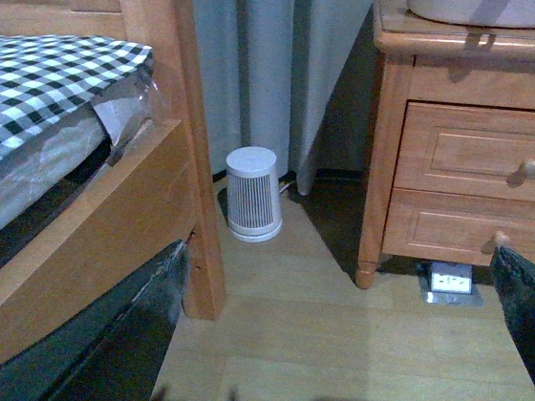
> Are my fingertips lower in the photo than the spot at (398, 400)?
no
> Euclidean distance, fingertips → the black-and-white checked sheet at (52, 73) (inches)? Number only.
12.8
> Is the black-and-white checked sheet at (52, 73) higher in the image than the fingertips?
yes
